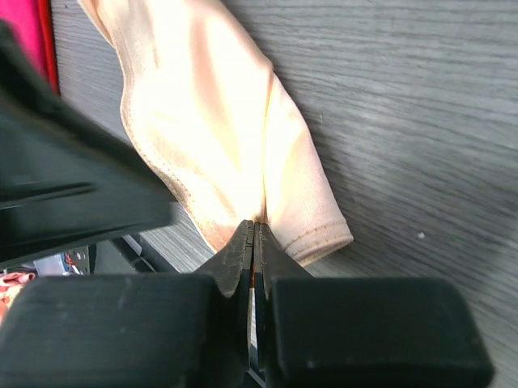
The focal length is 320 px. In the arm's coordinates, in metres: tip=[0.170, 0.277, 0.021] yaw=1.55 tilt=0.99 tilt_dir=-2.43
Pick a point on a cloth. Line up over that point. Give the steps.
Cloth: pixel (211, 119)
Spot straight below the gripper: (270, 227)
Error right in the image ≈ -0.020 m
Error up in the image ≈ 0.052 m
Image right, in the arm's axes = (cos(yaw), sin(yaw)) = (cos(1.55), sin(1.55)) = (0.021, 1.000)
Image up, in the arm's axes = (-sin(yaw), cos(yaw)) = (-1.000, 0.021)
Move = error right × image right + error up × image up = -0.020 × (0.021, 1.000) + 0.052 × (-1.000, 0.021) = (-0.052, -0.019) m
New position = tip + move = (0.170, 0.277) + (-0.052, -0.019) = (0.118, 0.258) m
Distance to move = √((-0.052)² + (-0.019)²) = 0.055 m
Already lined up (within 0.02 m)? 0.055 ≥ 0.02, so no
